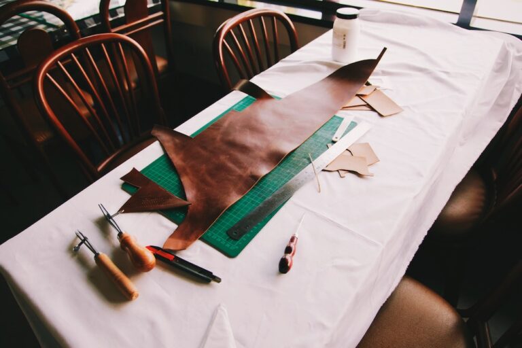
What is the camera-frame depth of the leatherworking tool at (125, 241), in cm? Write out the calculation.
Opposite edges: (98, 206), (155, 262)
True size across the line of sight ~ 14.1 cm
Size in pixels = sqrt((155 - 98)**2 + (262 - 206)**2) = 80 px
Focal length ~ 340 px
Depth = focal length * true size / size in pixels = 340 * 14.1 / 80 = 59.9 cm
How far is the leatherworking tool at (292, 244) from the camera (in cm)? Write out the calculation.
Opposite edges: (304, 215), (280, 273)
True size across the line of sight ~ 11.2 cm
Size in pixels = sqrt((304 - 280)**2 + (273 - 215)**2) = 63 px
Depth = focal length * true size / size in pixels = 340 * 11.2 / 63 = 60.4 cm
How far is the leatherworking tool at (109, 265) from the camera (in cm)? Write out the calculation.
Opposite edges: (78, 242), (138, 296)
True size across the line of sight ~ 13.9 cm
Size in pixels = sqrt((138 - 78)**2 + (296 - 242)**2) = 81 px
Depth = focal length * true size / size in pixels = 340 * 13.9 / 81 = 58.3 cm
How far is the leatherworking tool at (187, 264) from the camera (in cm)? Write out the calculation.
Opposite edges: (145, 246), (220, 282)
True size across the line of sight ~ 15.0 cm
Size in pixels = sqrt((220 - 145)**2 + (282 - 246)**2) = 83 px
Depth = focal length * true size / size in pixels = 340 * 15.0 / 83 = 61.4 cm
